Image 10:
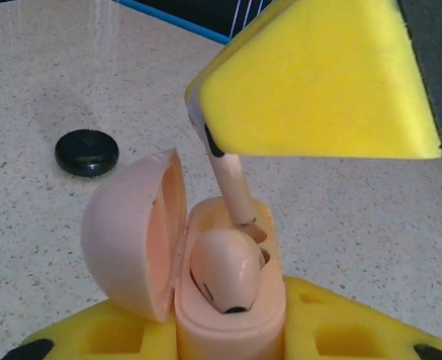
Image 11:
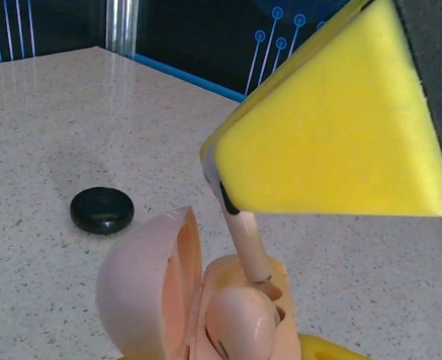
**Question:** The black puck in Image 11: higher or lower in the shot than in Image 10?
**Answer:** Lower.

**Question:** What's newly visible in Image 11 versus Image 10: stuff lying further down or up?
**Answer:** Up.

